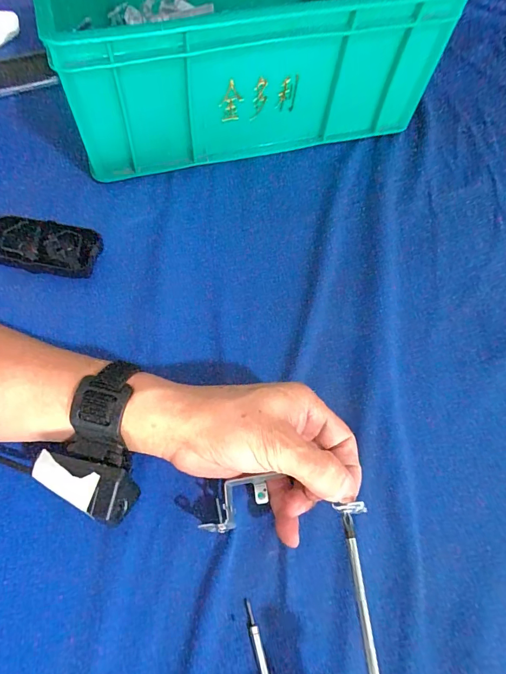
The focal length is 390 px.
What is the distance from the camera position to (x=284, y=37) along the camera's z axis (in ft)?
1.203

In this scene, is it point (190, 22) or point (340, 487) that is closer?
point (340, 487)

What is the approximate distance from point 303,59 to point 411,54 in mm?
121

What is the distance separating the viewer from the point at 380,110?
1.563ft

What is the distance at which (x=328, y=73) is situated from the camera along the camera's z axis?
0.417 metres

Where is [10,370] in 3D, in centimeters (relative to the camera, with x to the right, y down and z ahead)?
(-16.7, 2.4, 25.2)

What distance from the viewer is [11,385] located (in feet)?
0.823

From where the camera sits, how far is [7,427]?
0.854ft

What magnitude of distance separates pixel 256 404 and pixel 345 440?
70 mm

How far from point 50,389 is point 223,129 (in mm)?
341

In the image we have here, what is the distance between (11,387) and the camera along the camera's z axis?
9.86 inches

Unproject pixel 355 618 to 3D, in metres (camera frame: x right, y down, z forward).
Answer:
(0.064, 0.183, 0.253)

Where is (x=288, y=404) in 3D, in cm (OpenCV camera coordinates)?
(2.0, 4.4, 24.8)

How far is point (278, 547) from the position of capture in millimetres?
273

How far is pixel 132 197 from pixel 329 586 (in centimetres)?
43.6

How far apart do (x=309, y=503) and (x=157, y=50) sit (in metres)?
0.390

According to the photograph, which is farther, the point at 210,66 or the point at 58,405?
the point at 210,66

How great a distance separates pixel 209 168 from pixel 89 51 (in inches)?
6.77

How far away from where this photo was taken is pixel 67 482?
0.238 metres

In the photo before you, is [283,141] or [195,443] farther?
[283,141]

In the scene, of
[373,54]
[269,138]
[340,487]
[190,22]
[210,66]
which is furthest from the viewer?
[269,138]

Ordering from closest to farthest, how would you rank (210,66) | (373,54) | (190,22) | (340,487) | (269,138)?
(340,487)
(190,22)
(210,66)
(373,54)
(269,138)

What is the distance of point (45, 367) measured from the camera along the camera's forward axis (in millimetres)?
255
